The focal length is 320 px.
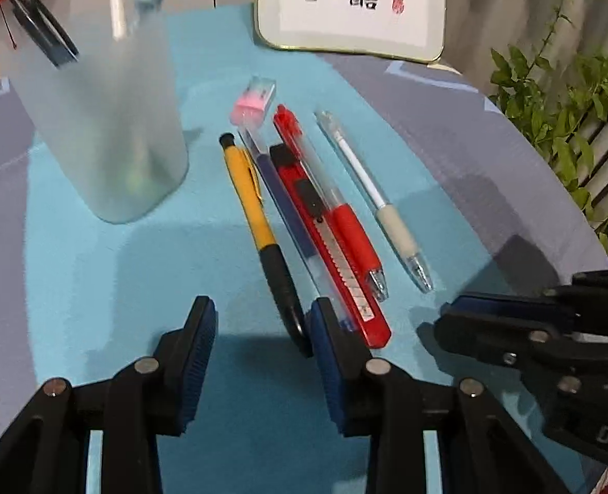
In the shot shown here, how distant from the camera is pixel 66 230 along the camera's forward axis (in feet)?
0.455

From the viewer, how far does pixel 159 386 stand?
7.3 centimetres

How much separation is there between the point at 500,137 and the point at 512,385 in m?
0.202

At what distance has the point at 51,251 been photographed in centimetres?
13.1

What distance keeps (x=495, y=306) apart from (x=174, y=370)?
0.407 ft

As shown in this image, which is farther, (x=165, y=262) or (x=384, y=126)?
(x=384, y=126)

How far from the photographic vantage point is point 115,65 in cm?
8.2

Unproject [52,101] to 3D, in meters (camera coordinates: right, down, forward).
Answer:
(-0.086, -0.050, 0.075)

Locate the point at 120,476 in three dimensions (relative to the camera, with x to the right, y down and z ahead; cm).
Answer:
(-3.3, 4.6, 4.1)

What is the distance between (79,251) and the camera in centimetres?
13.5

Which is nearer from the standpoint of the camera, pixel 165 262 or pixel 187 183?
pixel 165 262

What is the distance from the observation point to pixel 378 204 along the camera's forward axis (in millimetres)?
167

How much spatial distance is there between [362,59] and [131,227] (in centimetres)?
24.2

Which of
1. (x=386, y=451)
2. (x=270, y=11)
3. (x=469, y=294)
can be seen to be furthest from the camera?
(x=270, y=11)

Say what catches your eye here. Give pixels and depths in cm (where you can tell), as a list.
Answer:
- frosted cup (106, 127): 9.8 cm
- yellow-black pen (260, 229): 14.8 cm
- red pen (344, 219): 15.4 cm
- clear blue pen (281, 194)
- pink eraser (253, 103): 18.8 cm
- plant (565, 106)

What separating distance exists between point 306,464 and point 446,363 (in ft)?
0.255

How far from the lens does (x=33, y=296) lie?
0.118 m

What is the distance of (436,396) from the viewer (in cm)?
7.5
